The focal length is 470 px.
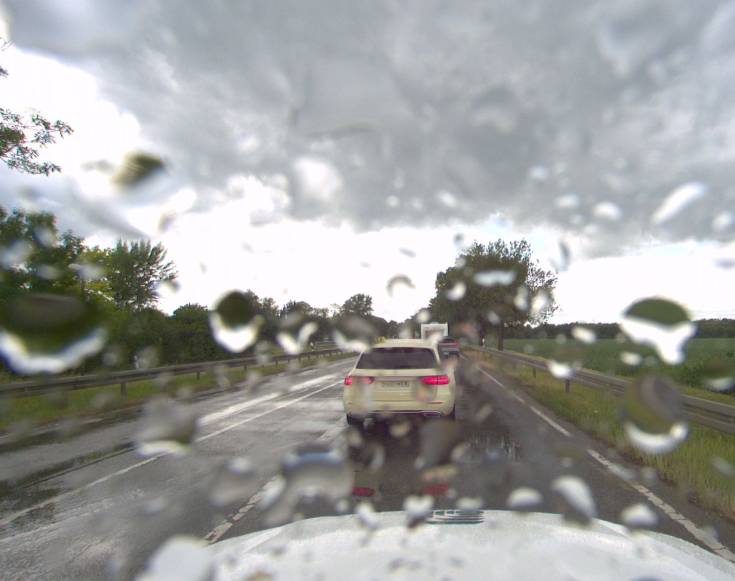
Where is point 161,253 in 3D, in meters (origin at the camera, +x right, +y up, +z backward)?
(-19.64, 3.36, -50.83)

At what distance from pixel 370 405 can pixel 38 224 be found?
2895cm

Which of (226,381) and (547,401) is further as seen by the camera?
(226,381)

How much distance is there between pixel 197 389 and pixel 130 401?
2926mm

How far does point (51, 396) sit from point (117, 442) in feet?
24.0

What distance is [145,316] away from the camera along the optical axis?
48.9 m

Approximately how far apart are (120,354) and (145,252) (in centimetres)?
1581

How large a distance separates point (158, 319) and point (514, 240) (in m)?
32.5

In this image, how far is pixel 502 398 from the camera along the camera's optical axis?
10.7 m

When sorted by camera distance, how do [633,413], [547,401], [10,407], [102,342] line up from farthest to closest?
[102,342] → [10,407] → [547,401] → [633,413]

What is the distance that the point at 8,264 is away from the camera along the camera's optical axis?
95.2ft

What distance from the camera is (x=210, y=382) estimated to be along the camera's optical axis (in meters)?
17.0

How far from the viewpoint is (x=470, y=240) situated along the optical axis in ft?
152

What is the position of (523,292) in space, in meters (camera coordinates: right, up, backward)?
(13.71, -0.13, -39.38)

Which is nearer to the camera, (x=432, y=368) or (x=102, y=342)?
(x=432, y=368)

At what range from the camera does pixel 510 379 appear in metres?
14.7

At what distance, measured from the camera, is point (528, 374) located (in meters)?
15.2

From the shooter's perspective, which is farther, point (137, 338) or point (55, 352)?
point (137, 338)

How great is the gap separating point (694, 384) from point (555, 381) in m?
8.76

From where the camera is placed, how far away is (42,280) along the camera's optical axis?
28.4m

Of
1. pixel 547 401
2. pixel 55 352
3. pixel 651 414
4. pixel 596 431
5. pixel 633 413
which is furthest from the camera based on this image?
pixel 55 352

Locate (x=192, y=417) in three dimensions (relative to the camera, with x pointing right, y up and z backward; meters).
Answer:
(-3.34, -2.51, -9.82)

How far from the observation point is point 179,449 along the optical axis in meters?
6.90
